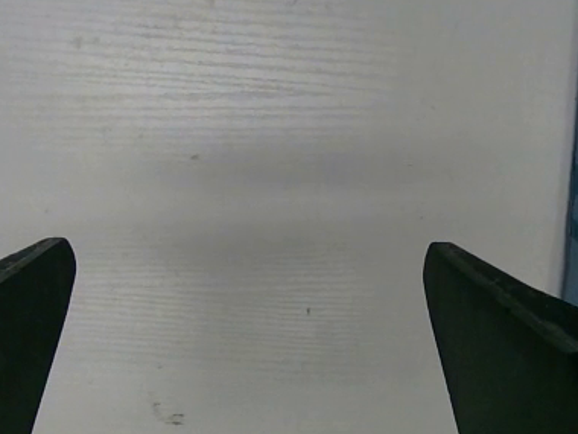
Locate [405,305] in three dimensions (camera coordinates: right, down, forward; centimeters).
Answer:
(5.7, 4.3, 29.8)

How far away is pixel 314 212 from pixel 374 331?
0.07 meters

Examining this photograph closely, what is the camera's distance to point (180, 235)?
284 mm

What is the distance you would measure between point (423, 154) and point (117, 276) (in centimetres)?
15.8

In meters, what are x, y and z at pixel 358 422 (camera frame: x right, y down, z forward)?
(0.035, 0.103, 0.305)

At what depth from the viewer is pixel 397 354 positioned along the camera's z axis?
301 mm

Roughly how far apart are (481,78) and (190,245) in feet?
0.53

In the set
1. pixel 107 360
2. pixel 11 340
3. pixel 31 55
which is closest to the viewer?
pixel 11 340

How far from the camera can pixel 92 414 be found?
294mm

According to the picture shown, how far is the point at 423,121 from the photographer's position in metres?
0.28

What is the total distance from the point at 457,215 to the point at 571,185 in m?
0.06

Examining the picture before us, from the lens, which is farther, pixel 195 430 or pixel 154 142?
pixel 195 430

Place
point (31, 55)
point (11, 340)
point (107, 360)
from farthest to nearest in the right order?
point (107, 360) → point (31, 55) → point (11, 340)

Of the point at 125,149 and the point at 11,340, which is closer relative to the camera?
the point at 11,340

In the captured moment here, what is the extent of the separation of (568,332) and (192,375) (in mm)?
232

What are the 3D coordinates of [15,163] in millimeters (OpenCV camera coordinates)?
(-128, -25, 274)

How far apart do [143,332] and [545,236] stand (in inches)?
7.98

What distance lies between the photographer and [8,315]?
0.372 ft

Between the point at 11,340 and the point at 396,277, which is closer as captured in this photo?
the point at 11,340

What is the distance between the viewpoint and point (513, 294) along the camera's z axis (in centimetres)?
10.7

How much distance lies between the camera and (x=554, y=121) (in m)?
0.29

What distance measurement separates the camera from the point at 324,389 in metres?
0.30

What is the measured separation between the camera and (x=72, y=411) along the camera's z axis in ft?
0.96
